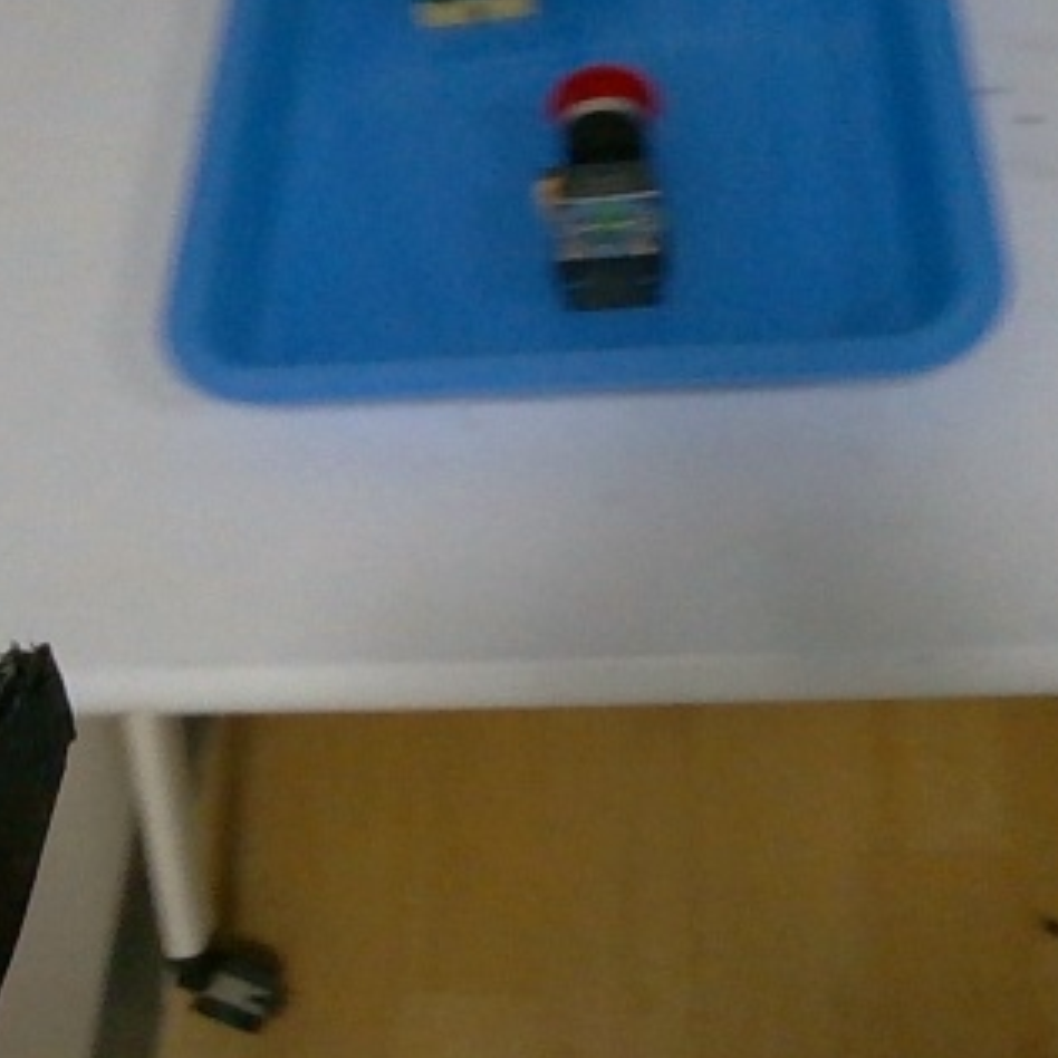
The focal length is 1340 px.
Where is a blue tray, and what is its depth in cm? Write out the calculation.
Pixel: (366, 239)
Edge pixels: (216, 74), (951, 28)
Size in the image = sqrt((951 - 216)^2 + (74 - 28)^2) = 736 px
Real size: about 25.2 cm
Distance from the camera = focal length * real size / size in the image = 1340 * 25.2 / 736 = 45.9 cm
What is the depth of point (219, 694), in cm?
39.9
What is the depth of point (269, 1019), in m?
1.09
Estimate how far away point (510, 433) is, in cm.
42.4
